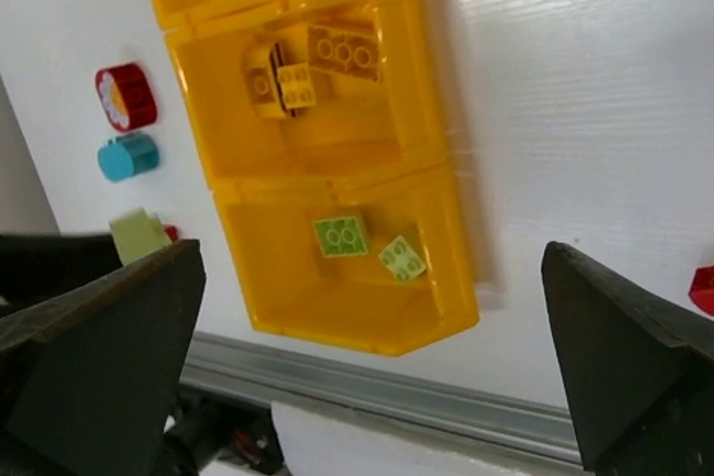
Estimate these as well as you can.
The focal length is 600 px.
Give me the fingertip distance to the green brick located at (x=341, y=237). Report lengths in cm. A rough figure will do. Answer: The gap is 32 cm.
